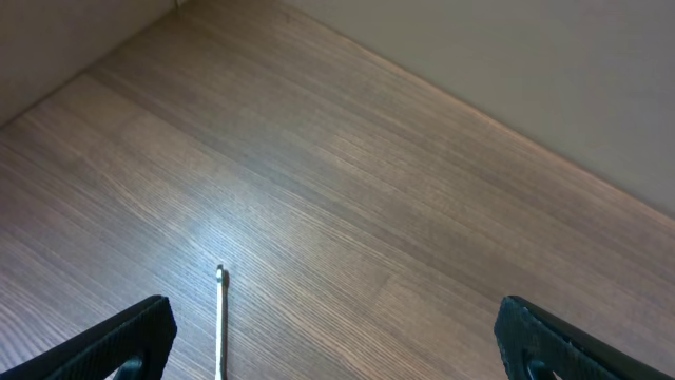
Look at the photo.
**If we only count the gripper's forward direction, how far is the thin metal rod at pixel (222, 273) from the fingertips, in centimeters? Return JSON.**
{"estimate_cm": 20.5}

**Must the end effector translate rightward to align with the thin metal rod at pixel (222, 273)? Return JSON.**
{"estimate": false}

